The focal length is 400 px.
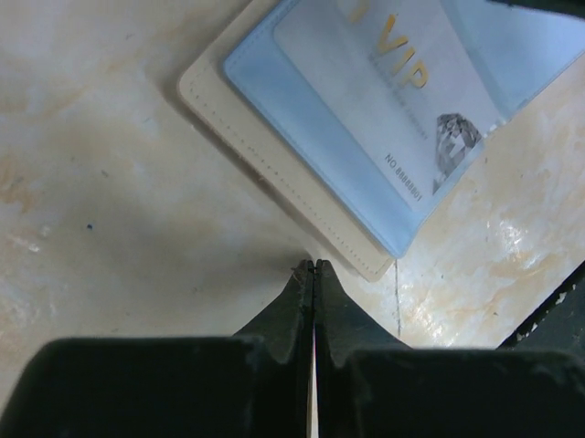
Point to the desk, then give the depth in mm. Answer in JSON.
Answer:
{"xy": [57, 182], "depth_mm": 115}

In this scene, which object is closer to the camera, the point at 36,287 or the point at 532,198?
the point at 36,287

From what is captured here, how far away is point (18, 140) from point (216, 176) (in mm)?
54

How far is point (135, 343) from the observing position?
1.34 inches

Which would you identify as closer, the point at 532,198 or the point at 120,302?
the point at 120,302

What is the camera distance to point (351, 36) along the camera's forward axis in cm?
12.6

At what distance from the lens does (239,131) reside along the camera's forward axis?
12.4cm

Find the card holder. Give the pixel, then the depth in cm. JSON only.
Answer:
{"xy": [285, 157], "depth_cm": 13.1}

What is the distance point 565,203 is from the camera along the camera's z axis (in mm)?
203

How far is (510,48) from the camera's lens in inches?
5.89

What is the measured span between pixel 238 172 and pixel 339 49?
5.2 cm

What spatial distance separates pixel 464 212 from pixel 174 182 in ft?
0.417

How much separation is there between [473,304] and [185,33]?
178mm

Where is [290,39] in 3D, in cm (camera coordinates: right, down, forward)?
(-0.1, -5.5, 12.0)

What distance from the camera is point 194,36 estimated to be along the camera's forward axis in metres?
0.117

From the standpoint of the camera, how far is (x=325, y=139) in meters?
0.133

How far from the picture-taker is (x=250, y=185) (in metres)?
0.136

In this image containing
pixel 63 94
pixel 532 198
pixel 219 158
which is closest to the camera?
pixel 63 94

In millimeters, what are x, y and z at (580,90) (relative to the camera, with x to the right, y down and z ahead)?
(140, -63, 183)
